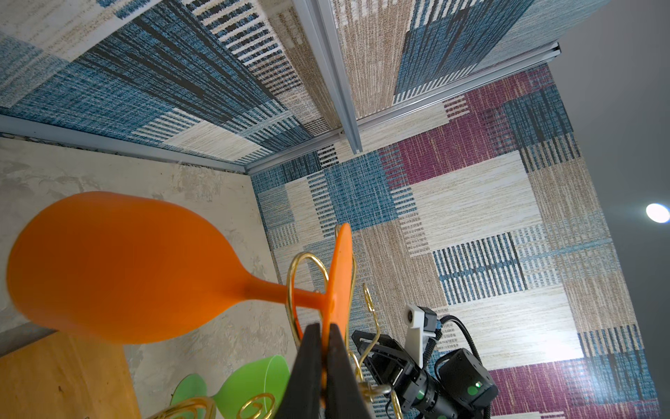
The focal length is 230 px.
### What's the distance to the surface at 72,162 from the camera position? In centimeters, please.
32.3

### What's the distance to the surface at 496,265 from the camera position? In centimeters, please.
67.8

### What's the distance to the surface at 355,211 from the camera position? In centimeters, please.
77.4

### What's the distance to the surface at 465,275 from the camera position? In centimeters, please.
69.9

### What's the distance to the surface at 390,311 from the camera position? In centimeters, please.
75.6

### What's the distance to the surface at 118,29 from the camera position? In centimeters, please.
24.5

